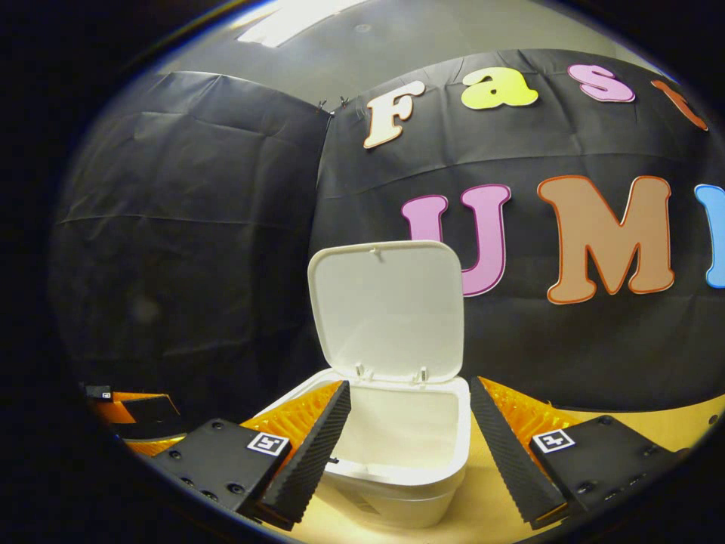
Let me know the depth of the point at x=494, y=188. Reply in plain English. It's about 21.2 inches away.
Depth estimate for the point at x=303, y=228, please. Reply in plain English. Estimated at 40.0 inches.
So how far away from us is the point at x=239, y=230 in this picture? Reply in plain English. That's 31.0 inches.
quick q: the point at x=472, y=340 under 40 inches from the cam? Yes.
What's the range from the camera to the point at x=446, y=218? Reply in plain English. Roughly 25.5 inches from the viewpoint.
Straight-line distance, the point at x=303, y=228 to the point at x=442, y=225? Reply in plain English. Estimated: 23.3 inches.
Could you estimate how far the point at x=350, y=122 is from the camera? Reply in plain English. 39.0 inches from the camera.
